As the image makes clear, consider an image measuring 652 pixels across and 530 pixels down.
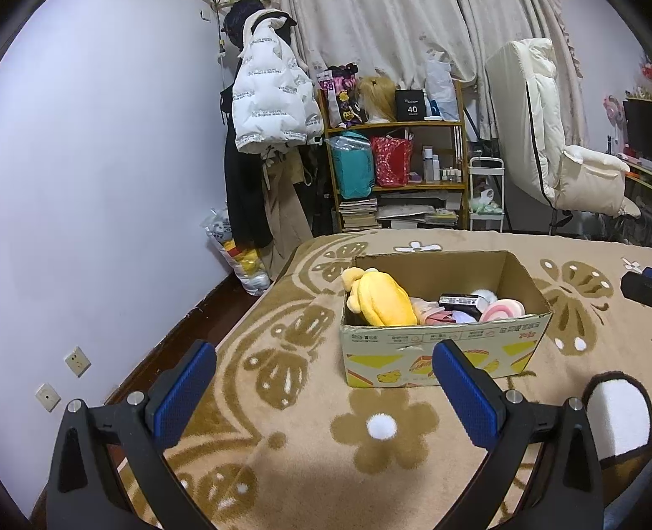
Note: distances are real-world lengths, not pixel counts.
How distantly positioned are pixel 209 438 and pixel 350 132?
126.3 cm

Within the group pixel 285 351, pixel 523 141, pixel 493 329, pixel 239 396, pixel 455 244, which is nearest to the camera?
pixel 493 329

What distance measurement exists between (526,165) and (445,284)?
85.9 cm

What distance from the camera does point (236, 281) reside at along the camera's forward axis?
141.2 cm

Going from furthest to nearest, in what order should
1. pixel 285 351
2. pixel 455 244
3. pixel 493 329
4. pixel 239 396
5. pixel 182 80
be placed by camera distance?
pixel 182 80 > pixel 455 244 > pixel 285 351 > pixel 239 396 > pixel 493 329

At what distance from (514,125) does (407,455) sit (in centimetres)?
121.3

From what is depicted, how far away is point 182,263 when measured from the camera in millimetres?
1065

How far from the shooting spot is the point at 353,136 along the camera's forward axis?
3.694 feet

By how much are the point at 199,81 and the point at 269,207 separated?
0.838 metres

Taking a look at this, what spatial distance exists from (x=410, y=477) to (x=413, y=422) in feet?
0.226

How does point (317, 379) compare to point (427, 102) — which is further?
point (427, 102)

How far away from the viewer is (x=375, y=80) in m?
1.023

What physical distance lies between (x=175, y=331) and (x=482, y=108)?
6.353 feet

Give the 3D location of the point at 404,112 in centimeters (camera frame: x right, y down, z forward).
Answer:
(37.7, -73.2, 104.5)

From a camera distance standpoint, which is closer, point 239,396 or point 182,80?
point 239,396

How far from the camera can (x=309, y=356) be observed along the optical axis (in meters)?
0.357

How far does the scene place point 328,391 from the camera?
0.292m

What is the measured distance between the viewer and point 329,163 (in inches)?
50.83

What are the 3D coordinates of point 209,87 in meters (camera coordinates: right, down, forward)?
(-0.644, -0.986, 1.069)

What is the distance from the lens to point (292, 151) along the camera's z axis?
1.189m

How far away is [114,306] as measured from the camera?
2.403ft

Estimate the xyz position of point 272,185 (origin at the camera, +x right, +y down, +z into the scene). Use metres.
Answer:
(-0.251, -0.373, 1.154)
